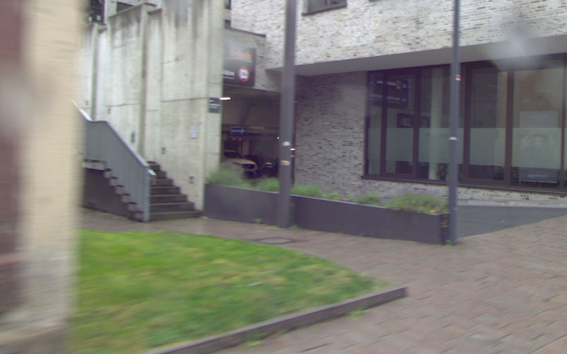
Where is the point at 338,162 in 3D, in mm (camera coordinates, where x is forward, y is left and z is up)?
(18872, -1931, 511)

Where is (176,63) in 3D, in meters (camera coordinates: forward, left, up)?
(13.16, 2.59, 2.66)

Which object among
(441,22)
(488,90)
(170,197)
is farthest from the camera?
(488,90)

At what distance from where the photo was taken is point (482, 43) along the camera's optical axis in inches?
514

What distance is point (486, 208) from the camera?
40.1 ft

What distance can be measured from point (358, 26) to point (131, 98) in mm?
6702

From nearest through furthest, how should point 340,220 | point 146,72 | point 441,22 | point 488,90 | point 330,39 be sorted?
point 340,220, point 441,22, point 146,72, point 330,39, point 488,90

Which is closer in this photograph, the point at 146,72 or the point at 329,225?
the point at 329,225

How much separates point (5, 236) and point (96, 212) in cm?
664

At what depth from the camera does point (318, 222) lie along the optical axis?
30.7ft

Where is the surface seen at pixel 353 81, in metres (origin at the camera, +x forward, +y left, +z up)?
(18.24, -2.37, 3.13)

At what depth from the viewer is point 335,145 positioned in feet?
62.1

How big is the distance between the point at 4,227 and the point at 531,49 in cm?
1233

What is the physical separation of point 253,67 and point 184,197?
6642mm

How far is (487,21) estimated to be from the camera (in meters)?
12.6

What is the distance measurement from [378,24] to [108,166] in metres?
8.01

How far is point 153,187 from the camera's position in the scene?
41.1ft

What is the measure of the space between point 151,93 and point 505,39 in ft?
29.6

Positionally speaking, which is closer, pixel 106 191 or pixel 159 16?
pixel 106 191

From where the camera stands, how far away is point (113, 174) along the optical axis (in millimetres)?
12639

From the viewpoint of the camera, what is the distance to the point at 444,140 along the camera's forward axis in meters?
23.5

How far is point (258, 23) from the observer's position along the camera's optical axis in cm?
1868

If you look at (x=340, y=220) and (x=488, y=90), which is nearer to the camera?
(x=340, y=220)
